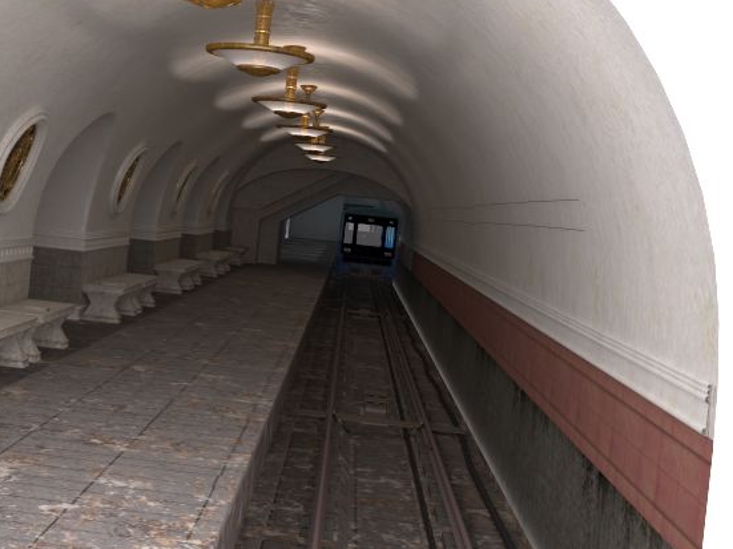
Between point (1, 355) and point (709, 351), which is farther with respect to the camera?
point (1, 355)

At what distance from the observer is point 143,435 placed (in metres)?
9.16

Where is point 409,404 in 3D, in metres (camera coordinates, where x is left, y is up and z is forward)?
(-0.65, -2.02, 18.61)

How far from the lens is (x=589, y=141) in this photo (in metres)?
8.08

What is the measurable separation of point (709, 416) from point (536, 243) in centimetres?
567

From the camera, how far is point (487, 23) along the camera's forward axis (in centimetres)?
872

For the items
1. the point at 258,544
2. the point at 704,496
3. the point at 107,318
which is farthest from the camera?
the point at 107,318

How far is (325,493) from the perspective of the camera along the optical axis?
39.0 feet

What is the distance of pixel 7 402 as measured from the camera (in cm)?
983

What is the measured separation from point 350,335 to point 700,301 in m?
22.8

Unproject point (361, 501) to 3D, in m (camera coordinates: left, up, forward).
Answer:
(0.06, -2.41, 12.67)

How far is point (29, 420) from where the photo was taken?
9.19m

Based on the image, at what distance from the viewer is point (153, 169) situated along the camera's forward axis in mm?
21910

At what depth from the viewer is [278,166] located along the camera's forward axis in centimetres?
3473

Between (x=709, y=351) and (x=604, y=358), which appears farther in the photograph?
(x=604, y=358)

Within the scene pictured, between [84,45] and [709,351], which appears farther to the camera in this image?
[84,45]

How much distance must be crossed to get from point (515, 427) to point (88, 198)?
22.6 ft

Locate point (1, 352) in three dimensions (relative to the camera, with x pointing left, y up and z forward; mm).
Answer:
(3671, -799, 11668)

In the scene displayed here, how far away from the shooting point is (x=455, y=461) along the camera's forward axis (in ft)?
48.5

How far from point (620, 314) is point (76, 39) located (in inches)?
230

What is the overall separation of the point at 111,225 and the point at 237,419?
840cm

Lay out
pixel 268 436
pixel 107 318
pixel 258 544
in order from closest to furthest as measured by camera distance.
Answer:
1. pixel 258 544
2. pixel 268 436
3. pixel 107 318

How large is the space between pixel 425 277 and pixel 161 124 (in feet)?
40.0
